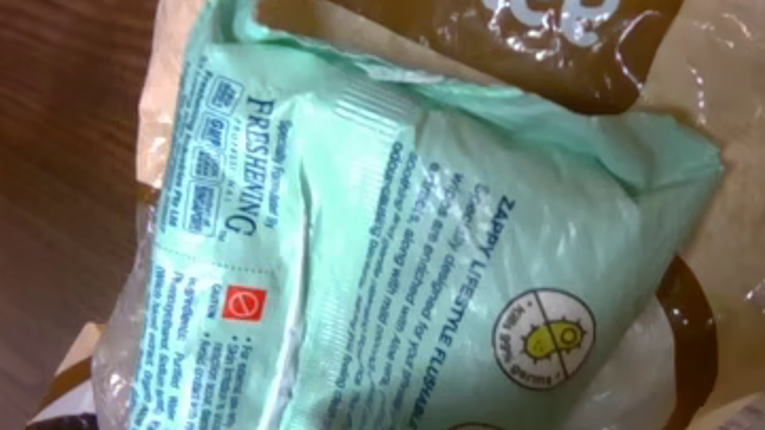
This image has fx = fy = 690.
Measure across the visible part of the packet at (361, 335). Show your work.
Physical span ≈ 6.2 cm
Endpoints: (153, 253), (567, 416)
Apparent span = √((567 − 153)² + (416 − 253)²) = 445 px
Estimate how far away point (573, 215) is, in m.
0.082
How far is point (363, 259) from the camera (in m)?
0.091
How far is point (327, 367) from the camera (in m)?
0.098
